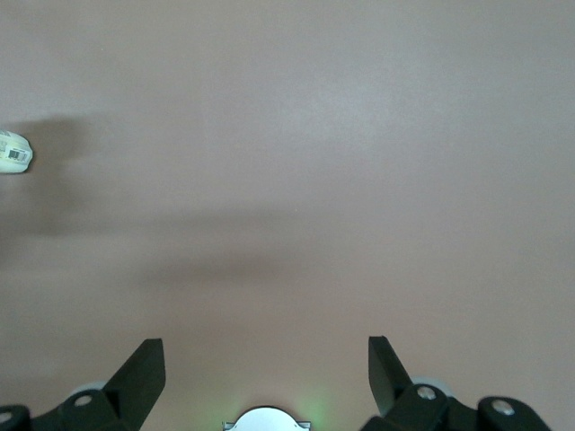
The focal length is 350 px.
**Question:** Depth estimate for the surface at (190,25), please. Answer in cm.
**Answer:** approximately 59.2 cm

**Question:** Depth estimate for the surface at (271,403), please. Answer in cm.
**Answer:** approximately 73.0 cm

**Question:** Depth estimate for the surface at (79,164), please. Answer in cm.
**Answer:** approximately 64.1 cm

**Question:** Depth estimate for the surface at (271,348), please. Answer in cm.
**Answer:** approximately 70.6 cm

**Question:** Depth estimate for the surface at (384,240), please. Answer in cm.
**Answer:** approximately 66.0 cm

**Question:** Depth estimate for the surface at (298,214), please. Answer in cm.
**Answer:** approximately 65.2 cm

